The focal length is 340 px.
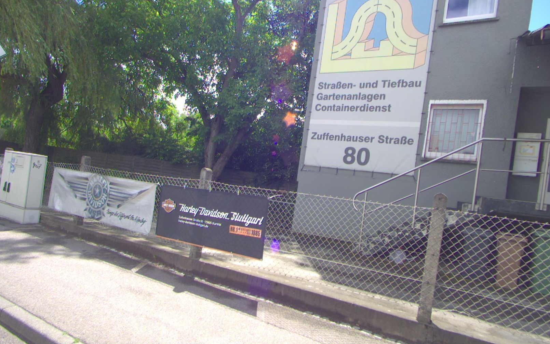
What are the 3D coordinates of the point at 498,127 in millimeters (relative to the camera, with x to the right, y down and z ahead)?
(5021, -965, 7750)

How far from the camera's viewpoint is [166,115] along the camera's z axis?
22.7 metres

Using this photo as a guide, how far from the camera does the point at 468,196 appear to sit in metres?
7.84

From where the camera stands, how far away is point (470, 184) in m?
7.86

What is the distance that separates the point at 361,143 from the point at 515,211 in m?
3.93

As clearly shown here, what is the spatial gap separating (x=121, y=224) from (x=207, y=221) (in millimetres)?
1907

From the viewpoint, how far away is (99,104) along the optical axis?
16.8 m

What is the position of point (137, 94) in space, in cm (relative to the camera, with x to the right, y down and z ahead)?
(-847, -457, 2088)

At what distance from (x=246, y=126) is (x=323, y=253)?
28.3ft

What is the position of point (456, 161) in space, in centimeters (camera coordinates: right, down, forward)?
(424, -22, 800)

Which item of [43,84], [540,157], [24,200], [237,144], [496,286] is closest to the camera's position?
[496,286]

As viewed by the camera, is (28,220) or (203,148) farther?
(203,148)

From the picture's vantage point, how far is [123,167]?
1894cm

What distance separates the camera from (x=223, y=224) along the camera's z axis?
15.1ft

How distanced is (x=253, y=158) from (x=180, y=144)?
447cm

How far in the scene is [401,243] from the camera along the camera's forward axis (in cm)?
690

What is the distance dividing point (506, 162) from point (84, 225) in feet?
29.7

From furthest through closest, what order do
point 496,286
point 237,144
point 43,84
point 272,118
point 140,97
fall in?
point 140,97 → point 43,84 → point 237,144 → point 272,118 → point 496,286

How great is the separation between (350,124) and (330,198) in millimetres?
2025

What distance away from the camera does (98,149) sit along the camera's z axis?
74.4 feet

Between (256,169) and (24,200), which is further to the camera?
(256,169)

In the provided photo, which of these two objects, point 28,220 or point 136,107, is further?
point 136,107

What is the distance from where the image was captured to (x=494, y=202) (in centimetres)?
624
